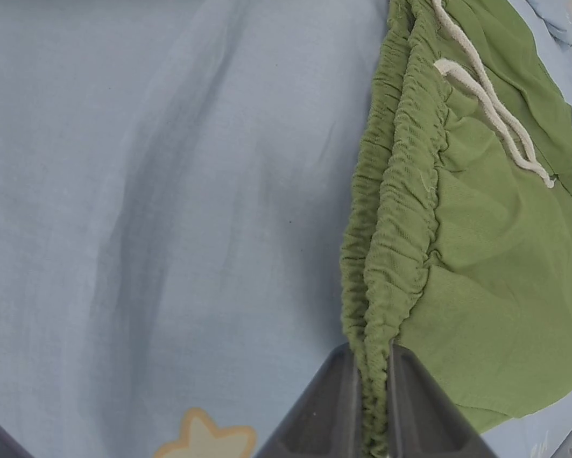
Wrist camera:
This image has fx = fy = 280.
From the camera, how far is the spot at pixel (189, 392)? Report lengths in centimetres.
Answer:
8.6
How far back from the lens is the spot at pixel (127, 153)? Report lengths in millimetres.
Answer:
86
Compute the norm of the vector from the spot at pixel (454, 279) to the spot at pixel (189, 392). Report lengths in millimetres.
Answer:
101
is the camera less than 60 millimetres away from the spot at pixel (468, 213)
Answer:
nope
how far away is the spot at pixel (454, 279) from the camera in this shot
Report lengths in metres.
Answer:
0.092
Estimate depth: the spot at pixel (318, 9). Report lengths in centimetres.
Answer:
11.8
